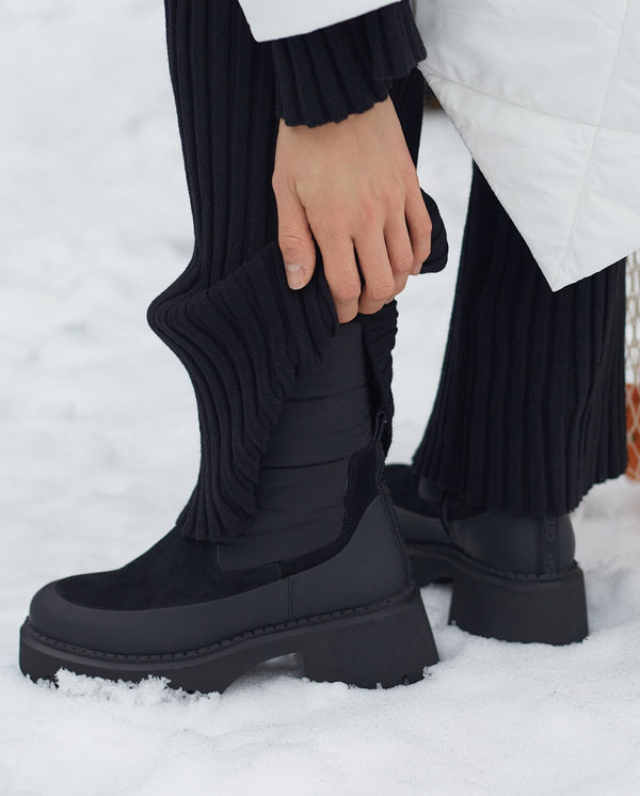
the black suede boot at (264, 569) width across ... 11.8 cm
physically larger of the black suede boot at (264, 569), the boot heel at (521, 607) ... the black suede boot
